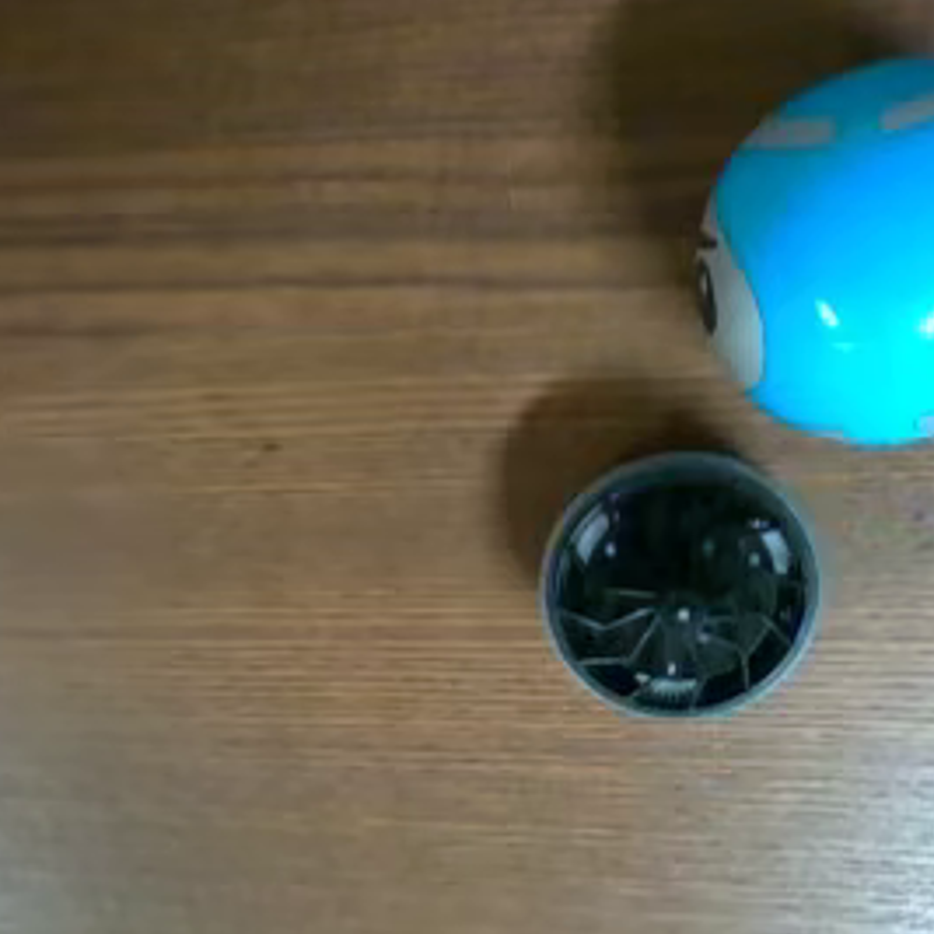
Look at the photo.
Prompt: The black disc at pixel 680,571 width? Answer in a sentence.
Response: I'd say 5.1 centimetres.

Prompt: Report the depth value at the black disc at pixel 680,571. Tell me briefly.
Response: Maybe 21.2 centimetres.

